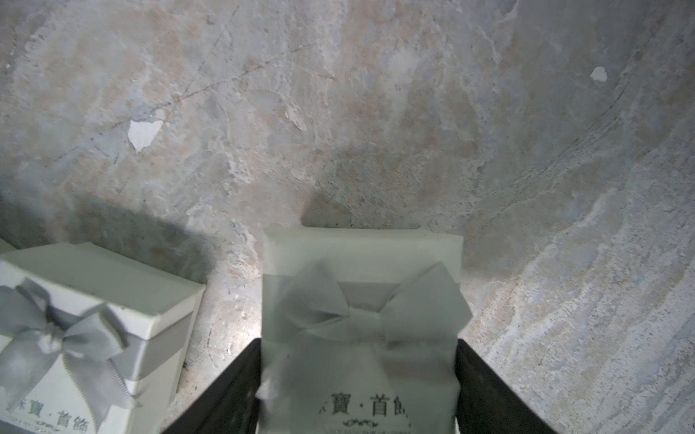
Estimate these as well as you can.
Which of the image's two halves, left or right, should you print if you want the part of the white square gift box at pixel (97,315) out of the print?

Right.

If someone crossed the grey satin bow at pixel (88,344) over to the gripper's opposite side, would it move left or right as seen by the camera?

Right.

With pixel x increasing to the right, is the image centre's x minus the grey satin bow at pixel (88,344)'s x-coordinate negative or positive?

Positive.

